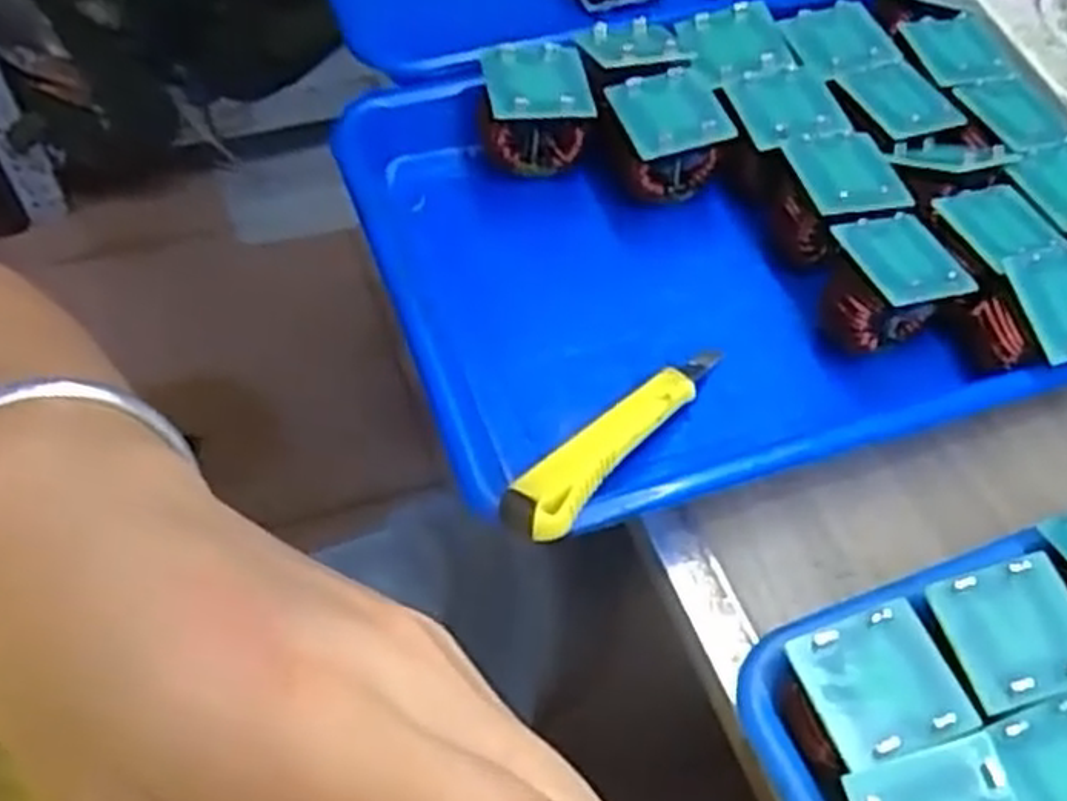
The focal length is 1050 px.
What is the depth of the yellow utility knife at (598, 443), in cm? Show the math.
Opposite edges: (705, 352), (528, 537)
Actual size across the line of sight ~ 9.7 cm
Apparent size = sqrt((705 - 528)**2 + (537 - 352)**2) = 256 px
Distance from the camera = focal length * actual size / apparent size = 1050 * 9.7 / 256 = 39.8 cm
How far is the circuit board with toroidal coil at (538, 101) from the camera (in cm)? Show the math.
Opposite edges: (538, 41), (538, 178)
Actual size across the line of sight ~ 6.3 cm
Apparent size = 178 - 41 = 137 px
Distance from the camera = focal length * actual size / apparent size = 1050 * 6.3 / 137 = 48.3 cm
